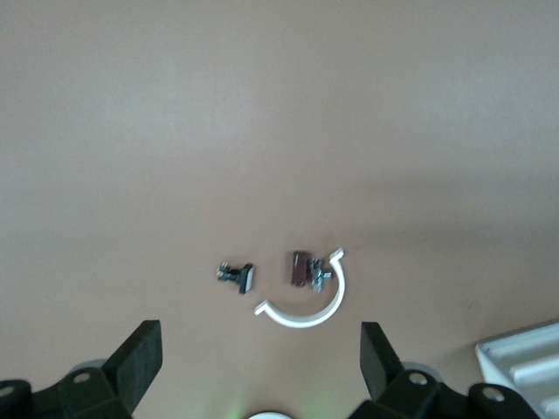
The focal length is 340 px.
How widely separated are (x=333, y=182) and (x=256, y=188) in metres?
0.137

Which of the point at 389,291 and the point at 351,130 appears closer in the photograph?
the point at 351,130

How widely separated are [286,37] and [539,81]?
1.370 ft

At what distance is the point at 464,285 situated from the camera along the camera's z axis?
62.3cm

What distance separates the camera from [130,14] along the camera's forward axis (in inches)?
21.93

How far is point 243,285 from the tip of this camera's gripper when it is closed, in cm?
46.0

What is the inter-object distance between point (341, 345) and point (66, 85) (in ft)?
2.276

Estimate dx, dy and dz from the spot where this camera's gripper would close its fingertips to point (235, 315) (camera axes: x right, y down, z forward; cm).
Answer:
(-8.1, 13.8, 49.6)

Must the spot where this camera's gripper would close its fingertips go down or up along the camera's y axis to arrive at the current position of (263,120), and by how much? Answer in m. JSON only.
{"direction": "up", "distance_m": 0.222}

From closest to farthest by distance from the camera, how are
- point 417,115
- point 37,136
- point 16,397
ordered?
point 16,397, point 417,115, point 37,136

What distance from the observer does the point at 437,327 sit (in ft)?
2.110

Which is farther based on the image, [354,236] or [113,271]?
[113,271]

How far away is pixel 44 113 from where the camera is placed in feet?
1.965

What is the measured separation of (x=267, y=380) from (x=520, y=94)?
2.277ft

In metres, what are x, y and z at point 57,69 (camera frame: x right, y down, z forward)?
(-0.390, -0.250, 0.582)

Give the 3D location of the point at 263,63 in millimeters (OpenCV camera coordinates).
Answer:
(-32, -250, 562)

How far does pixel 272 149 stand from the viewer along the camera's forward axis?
1.939ft

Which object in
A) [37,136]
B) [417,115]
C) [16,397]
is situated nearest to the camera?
[16,397]

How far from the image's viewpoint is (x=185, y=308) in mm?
664

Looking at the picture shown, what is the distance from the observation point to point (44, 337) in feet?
2.276

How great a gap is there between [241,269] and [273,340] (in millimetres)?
162

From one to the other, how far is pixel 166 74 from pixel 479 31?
1.696 feet

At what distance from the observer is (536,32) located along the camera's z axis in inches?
20.90

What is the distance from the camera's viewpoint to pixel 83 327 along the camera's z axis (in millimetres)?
685

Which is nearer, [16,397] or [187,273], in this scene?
[16,397]

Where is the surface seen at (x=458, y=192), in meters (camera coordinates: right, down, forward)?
(0.309, -0.036, 0.588)

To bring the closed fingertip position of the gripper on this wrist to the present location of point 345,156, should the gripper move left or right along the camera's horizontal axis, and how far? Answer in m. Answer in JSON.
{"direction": "right", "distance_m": 0.120}
